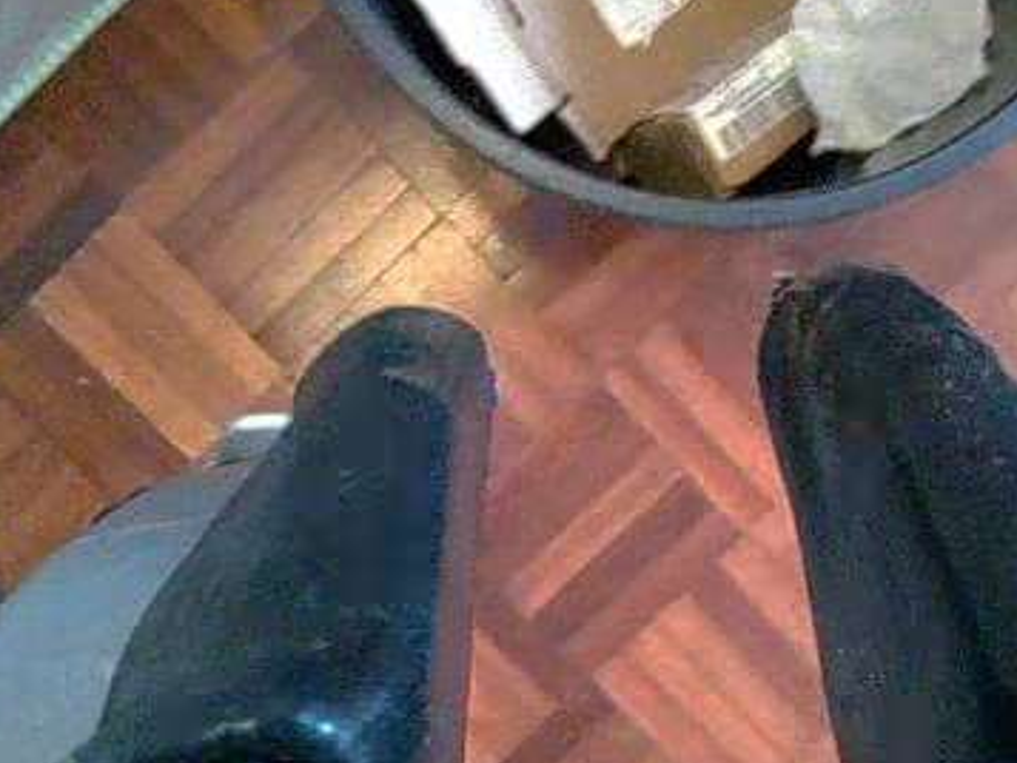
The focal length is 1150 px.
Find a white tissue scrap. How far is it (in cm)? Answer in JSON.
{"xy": [893, 18], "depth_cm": 43.5}
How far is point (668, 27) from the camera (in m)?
0.474
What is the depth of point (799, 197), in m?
0.388
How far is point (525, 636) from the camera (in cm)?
68.1
